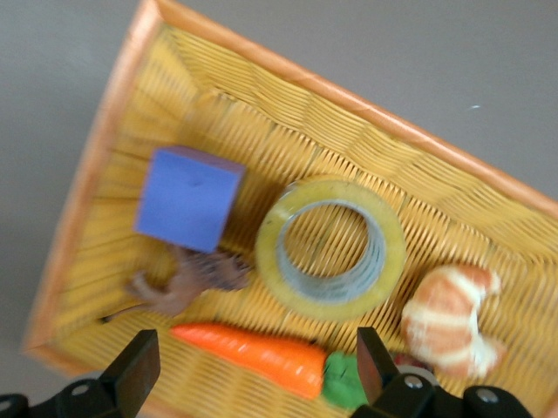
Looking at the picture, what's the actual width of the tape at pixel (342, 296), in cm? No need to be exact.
11

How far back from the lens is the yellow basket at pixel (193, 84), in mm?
270

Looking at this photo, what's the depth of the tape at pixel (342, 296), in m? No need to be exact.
0.26

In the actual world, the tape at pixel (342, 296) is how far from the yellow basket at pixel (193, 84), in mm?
206

